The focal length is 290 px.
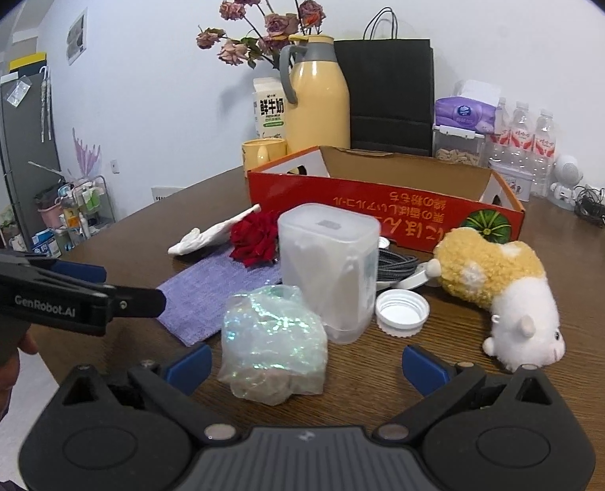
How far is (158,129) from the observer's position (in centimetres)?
112.4

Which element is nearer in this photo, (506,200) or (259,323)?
(259,323)

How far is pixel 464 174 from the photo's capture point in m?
0.44

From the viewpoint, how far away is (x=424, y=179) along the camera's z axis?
0.48 m

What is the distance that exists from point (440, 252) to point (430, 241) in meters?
0.08

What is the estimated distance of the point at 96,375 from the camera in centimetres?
6.7

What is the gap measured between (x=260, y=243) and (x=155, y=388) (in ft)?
0.69

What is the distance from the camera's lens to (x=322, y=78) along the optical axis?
51.7 centimetres

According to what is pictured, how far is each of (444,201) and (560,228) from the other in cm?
34.4

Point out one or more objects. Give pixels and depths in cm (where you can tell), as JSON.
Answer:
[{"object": "yellow-white plush hamster", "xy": [501, 291], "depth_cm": 18.1}, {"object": "clear plastic swab box", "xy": [327, 268]}, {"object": "iridescent crinkly bag", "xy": [273, 343], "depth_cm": 13.6}, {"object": "white bottle cap", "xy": [402, 312], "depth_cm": 20.0}, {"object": "coiled dark cable", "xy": [398, 264]}, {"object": "open red cardboard box", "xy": [386, 208], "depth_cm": 30.2}]

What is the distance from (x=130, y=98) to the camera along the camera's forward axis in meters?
1.13

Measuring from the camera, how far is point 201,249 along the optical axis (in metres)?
0.32

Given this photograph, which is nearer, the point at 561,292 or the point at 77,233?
the point at 561,292

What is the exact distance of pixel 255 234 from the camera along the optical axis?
27.4cm

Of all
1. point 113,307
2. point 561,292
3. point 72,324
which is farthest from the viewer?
point 561,292

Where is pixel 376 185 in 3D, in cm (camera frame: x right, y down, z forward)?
(7.5, -6.3, 29.5)

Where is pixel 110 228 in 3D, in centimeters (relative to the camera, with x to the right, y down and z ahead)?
(-33.8, -3.9, 44.2)

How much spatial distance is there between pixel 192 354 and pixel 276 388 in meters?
0.05
